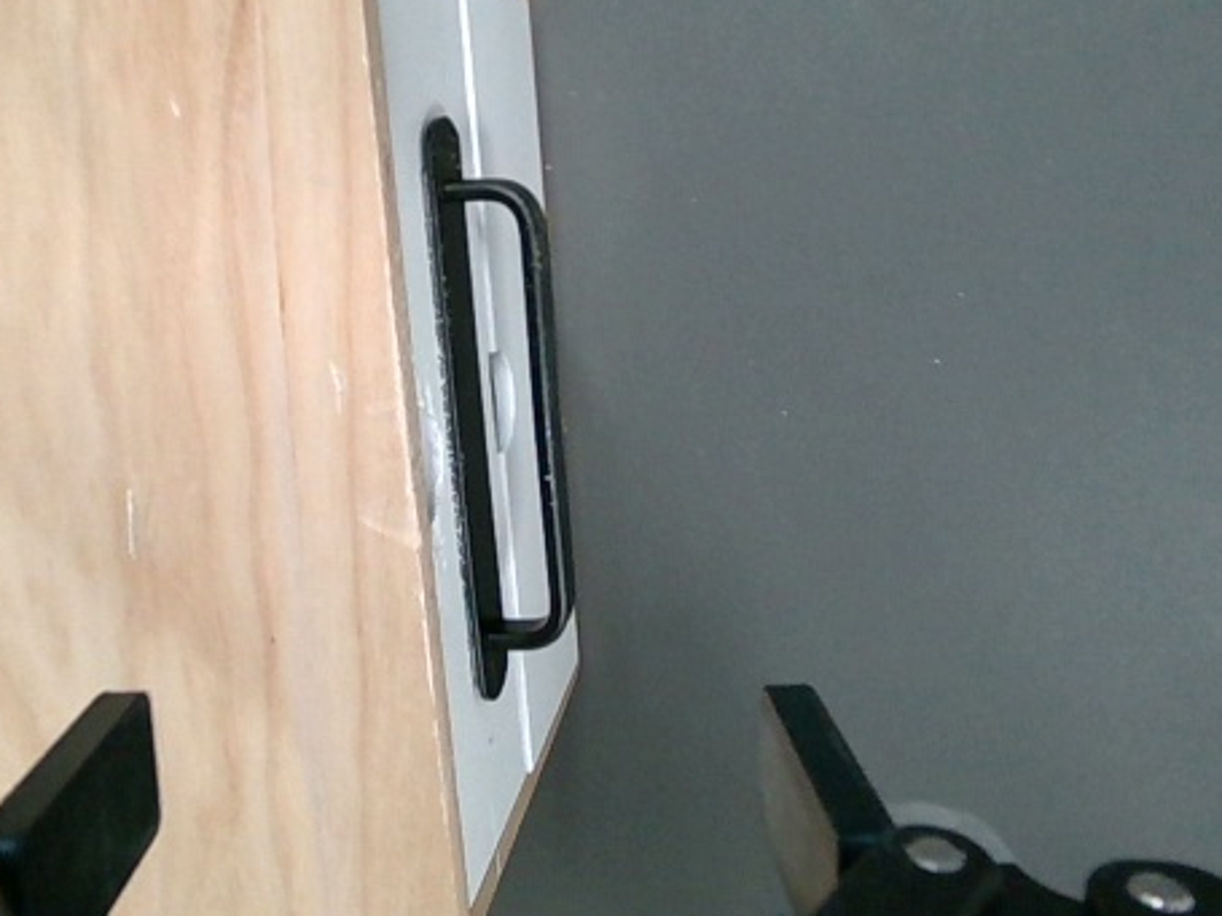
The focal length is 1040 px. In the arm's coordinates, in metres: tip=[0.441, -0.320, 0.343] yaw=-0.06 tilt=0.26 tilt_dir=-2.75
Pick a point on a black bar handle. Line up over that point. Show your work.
Black bar handle: pixel (503, 632)
Where the gripper would land: (675, 347)
Error right in the image ≈ -0.045 m
Error up in the image ≈ -0.075 m
Image right, in the arm's axes = (cos(yaw), sin(yaw)) = (cos(-0.06), sin(-0.06)) = (0.998, -0.060)
Image up, in the arm's axes = (-sin(yaw), cos(yaw)) = (0.060, 0.998)
Move = error right · image right + error up · image up = -0.045 · (0.998, -0.060) + (-0.075) · (0.060, 0.998) = (-0.049, -0.072) m
Goal = tip + move = (0.441, -0.320) + (-0.049, -0.072) = (0.392, -0.392) m
Distance to move = √((-0.049)² + (-0.072)²) = 0.087 m
Lined up before moving (within 0.02 m)? 0.087 ≥ 0.02, so no
